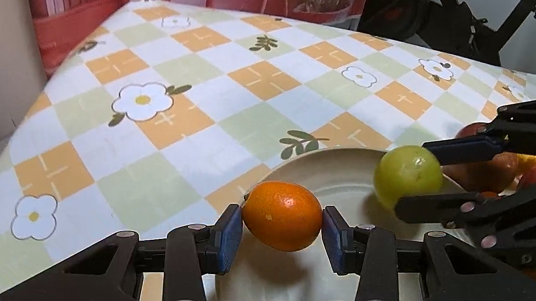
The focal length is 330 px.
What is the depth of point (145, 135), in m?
0.24
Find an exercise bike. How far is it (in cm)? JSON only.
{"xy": [401, 9], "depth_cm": 128.7}
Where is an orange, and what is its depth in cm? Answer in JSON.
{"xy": [282, 213], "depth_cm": 14.4}
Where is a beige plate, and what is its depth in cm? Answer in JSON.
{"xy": [263, 274], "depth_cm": 17.0}
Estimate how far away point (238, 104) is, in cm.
29.1
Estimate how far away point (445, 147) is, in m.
0.20
